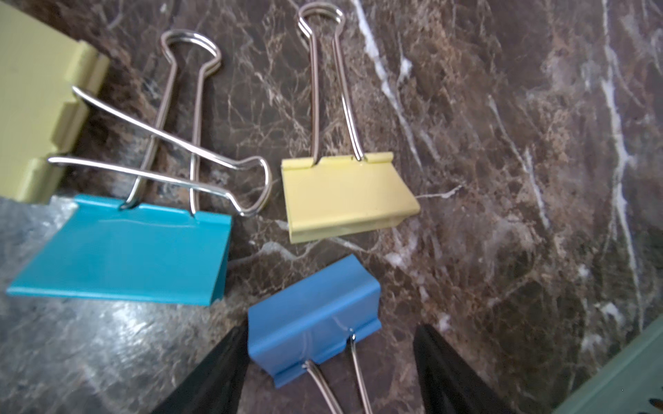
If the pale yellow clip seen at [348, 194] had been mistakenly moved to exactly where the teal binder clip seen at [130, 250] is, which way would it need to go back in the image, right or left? right
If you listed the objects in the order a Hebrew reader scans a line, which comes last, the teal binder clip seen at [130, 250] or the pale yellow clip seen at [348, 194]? the teal binder clip
